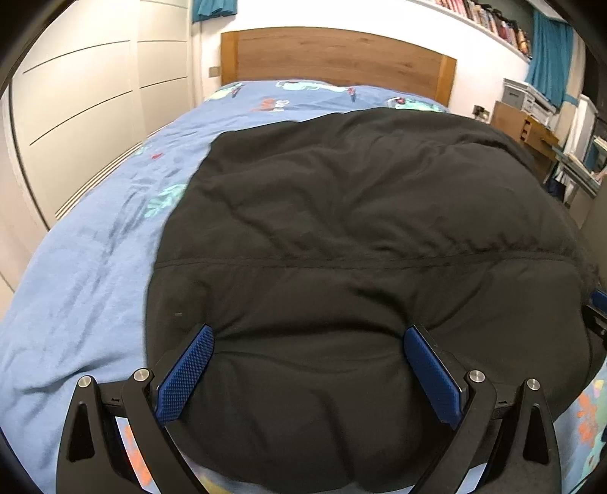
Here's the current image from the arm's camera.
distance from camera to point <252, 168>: 17.7 cm
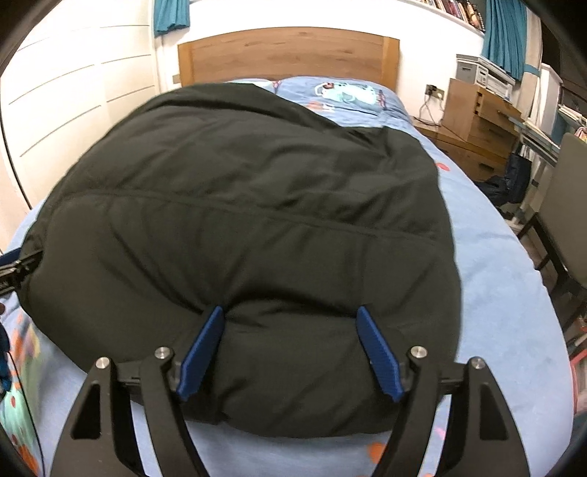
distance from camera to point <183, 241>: 10.7 cm
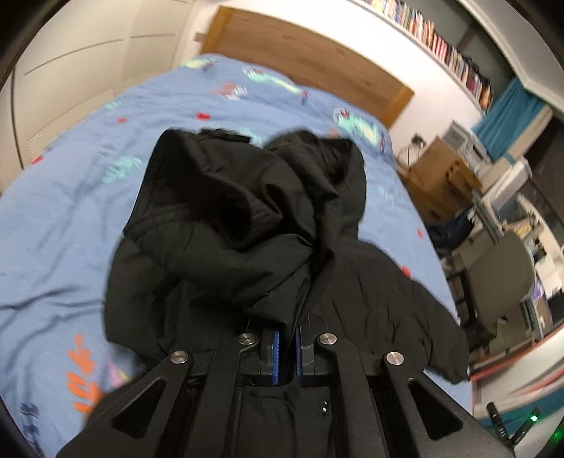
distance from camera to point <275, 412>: 19.1 cm
